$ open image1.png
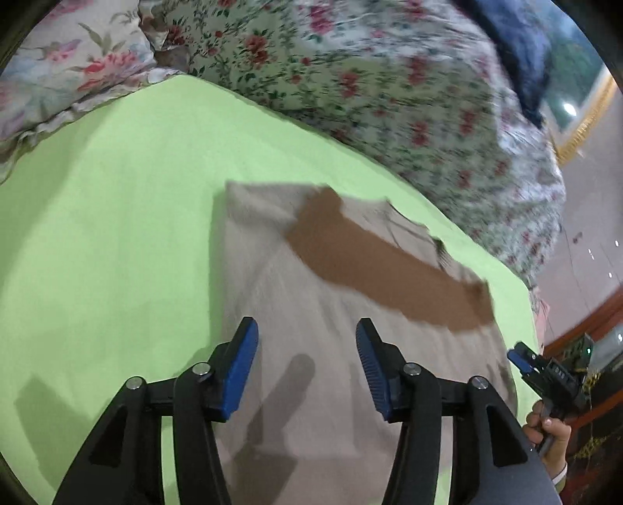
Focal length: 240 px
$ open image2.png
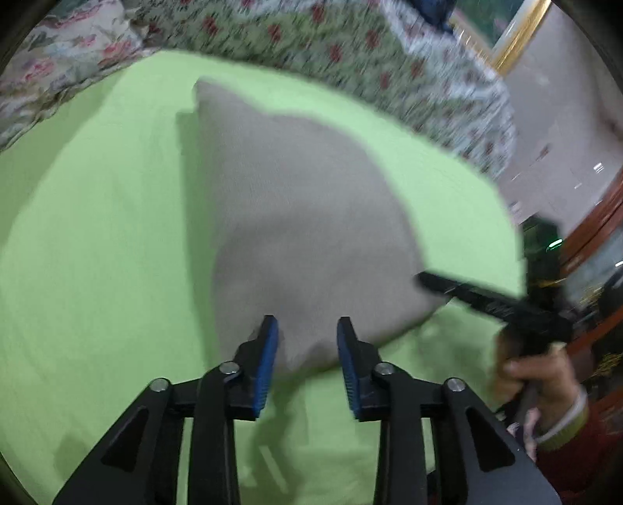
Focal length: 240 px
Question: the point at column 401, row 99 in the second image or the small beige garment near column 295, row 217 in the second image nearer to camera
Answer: The nearer to the camera, of the point at column 401, row 99 in the second image and the small beige garment near column 295, row 217 in the second image, is the small beige garment near column 295, row 217 in the second image.

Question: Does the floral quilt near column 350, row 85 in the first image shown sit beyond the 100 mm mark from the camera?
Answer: Yes.

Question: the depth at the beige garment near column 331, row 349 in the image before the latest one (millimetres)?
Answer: The beige garment near column 331, row 349 in the image before the latest one sits 174 mm from the camera.

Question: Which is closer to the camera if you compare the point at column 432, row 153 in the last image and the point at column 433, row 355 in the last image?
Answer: The nearer to the camera, of the point at column 432, row 153 in the last image and the point at column 433, row 355 in the last image, is the point at column 433, row 355 in the last image.

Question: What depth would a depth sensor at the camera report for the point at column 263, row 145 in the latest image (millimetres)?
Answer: The point at column 263, row 145 in the latest image is at a depth of 176 mm.

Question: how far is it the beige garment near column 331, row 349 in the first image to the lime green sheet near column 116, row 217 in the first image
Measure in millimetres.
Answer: The vector from the beige garment near column 331, row 349 in the first image to the lime green sheet near column 116, row 217 in the first image has a length of 195 mm.

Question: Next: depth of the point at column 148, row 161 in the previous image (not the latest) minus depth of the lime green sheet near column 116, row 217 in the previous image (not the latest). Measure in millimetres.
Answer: The point at column 148, row 161 in the previous image (not the latest) sits deeper in the scene than the lime green sheet near column 116, row 217 in the previous image (not the latest), by 30 mm.

